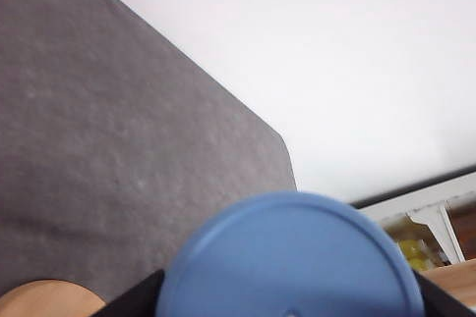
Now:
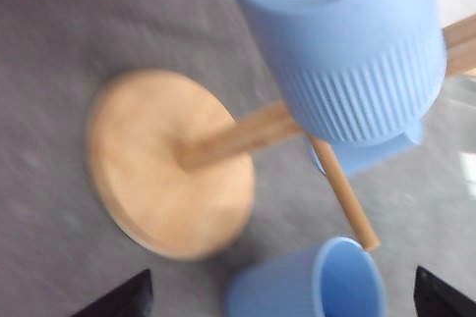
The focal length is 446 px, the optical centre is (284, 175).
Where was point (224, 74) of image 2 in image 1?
[116, 275]
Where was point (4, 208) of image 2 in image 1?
out of view
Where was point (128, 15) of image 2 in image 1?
[28, 226]
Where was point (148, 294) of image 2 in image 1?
on the gripper
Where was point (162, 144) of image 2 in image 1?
out of view
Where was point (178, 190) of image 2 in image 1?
out of view
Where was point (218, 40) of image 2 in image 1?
[114, 242]
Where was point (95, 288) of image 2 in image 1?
out of view
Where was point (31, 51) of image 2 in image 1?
out of view
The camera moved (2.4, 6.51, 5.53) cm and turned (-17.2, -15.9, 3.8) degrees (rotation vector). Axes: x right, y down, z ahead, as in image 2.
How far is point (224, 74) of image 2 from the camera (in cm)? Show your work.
In image 1: (116, 275)
Lens distortion: small
With the camera's turn undone = (116, 275) rotated by (17.2, 15.9, -3.8) degrees = (252, 143)
Shift in y = 143 - 74 = 69 px
Pixels from centre = 143 - 175 = -32 px
Depth = (focal length × move down - pixels from centre × move ahead) / shift = (446 × 6.51 - (-32) × 5.53) / 69 = (2903.46 - (-176.96)) / 69 = 3080.42 / 69 = 44.6 cm
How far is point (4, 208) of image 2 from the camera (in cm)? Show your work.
In image 1: out of view, so can't triangulate
Depth ≈ 27.2 cm
